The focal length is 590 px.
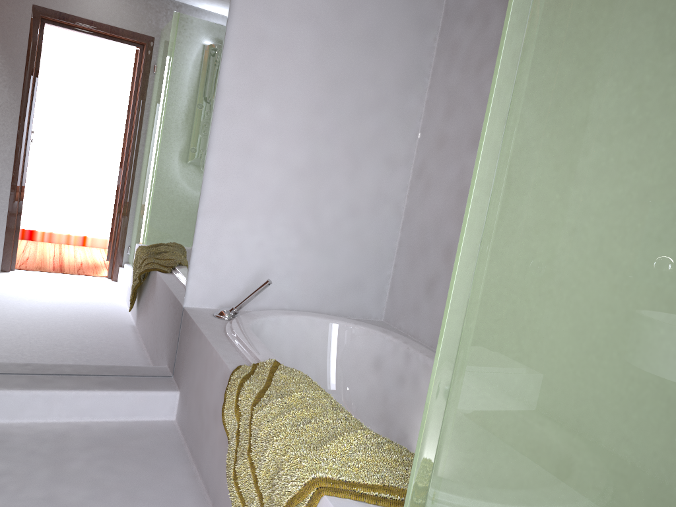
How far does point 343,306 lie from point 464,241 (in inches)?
79.6

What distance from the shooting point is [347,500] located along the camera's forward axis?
1.24 meters

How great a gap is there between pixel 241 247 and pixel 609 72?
207cm

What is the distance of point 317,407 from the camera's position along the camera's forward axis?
156cm

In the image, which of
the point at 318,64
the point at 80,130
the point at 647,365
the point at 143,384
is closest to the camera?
the point at 647,365

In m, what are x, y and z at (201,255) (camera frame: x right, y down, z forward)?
(-0.61, 0.01, 2.61)

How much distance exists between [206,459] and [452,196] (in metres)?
1.53

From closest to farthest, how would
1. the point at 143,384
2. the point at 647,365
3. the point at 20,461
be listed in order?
the point at 647,365, the point at 20,461, the point at 143,384

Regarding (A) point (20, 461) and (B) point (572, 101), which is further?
(A) point (20, 461)

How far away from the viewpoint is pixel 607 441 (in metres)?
0.73

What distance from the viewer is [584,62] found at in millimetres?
831

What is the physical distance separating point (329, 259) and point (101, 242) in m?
1.05

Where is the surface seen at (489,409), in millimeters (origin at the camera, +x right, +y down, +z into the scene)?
(238, 246, 921)

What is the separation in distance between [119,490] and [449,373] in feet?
4.59

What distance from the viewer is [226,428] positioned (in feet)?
5.56

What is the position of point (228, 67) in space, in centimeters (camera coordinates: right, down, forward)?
(-47, -80, 251)

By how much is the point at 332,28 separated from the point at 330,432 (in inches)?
75.7

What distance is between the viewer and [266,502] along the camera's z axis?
1.44 metres

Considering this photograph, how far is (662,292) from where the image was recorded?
2.26ft

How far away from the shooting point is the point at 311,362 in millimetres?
2716

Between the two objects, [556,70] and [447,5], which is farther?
[447,5]

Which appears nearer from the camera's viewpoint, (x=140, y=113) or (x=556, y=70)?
(x=556, y=70)

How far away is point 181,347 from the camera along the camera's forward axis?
256 cm
